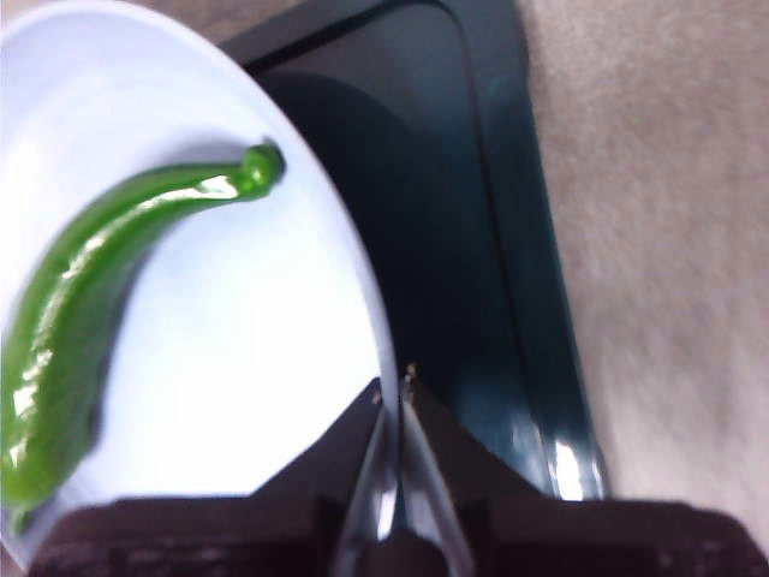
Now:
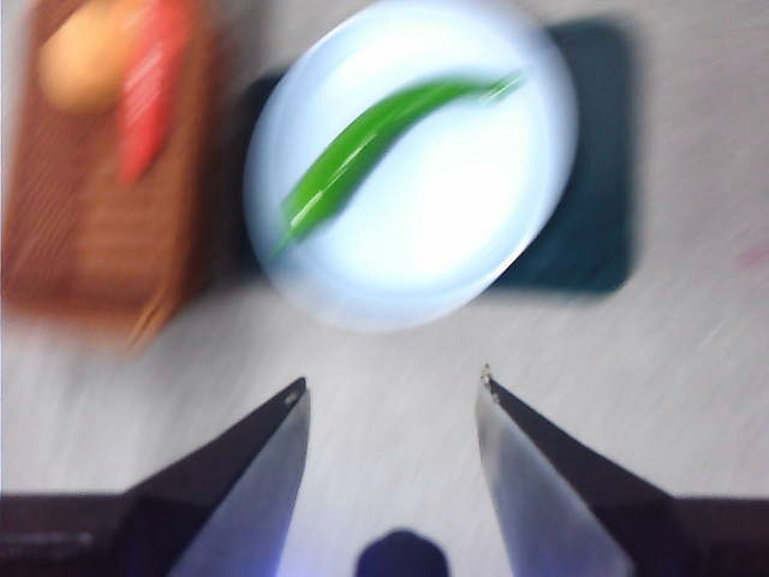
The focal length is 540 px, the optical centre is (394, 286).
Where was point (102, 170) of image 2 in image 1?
out of view
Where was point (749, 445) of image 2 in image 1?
out of view
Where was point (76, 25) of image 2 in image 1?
out of view
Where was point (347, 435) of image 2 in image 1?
out of view
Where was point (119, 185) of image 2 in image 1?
out of view
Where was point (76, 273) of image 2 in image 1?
out of view
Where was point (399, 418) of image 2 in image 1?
out of view
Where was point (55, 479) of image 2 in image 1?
out of view
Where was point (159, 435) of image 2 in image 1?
out of view
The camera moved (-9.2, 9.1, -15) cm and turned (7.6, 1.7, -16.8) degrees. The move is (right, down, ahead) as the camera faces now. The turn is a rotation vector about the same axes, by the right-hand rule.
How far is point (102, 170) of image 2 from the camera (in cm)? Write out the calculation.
Match in image 1: out of view, so can't triangulate
Estimated depth ~ 46.2 cm
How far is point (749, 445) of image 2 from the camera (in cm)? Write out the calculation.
Match in image 1: out of view, so can't triangulate
Estimated depth ~ 25.6 cm
